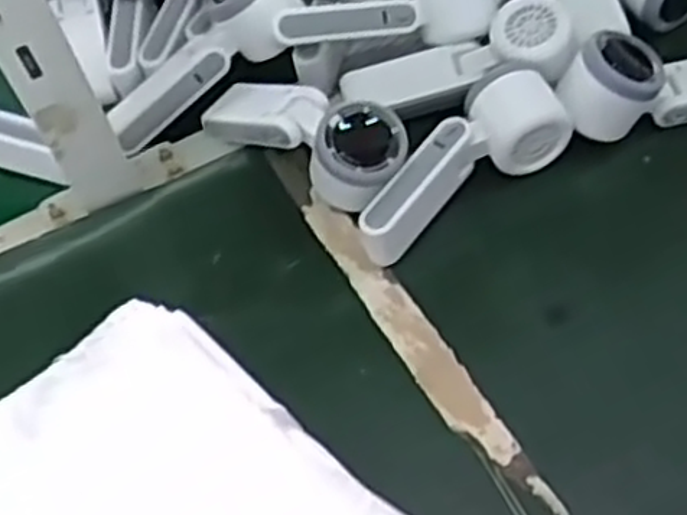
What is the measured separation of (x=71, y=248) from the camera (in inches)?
25.31

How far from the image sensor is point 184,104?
2.239ft

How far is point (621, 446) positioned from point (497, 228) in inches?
7.50

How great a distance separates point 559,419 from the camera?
0.726 m

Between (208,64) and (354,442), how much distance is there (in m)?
0.288

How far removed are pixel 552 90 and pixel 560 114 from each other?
24mm

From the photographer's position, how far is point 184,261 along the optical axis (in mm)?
631

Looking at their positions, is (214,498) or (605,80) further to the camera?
(605,80)

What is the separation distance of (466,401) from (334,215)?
16.1cm

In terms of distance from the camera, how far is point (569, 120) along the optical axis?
0.622m

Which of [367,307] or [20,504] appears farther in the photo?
[367,307]

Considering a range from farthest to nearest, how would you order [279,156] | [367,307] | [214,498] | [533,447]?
[533,447], [279,156], [367,307], [214,498]

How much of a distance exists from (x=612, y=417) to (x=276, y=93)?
33.2cm

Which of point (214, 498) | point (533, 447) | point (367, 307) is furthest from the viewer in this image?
point (533, 447)

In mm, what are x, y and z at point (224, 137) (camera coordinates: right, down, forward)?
(-84, -85, 689)

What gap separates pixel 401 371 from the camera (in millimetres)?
574

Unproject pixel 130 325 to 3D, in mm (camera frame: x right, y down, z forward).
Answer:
(-123, 39, 567)

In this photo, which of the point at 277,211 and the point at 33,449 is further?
the point at 277,211

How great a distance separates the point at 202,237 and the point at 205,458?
6.73 inches

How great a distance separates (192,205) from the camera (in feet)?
2.140

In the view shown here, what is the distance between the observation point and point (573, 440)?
718 millimetres

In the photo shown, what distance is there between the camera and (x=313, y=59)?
676 mm

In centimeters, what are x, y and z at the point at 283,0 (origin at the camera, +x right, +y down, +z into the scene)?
(-4.1, -17.9, 67.5)
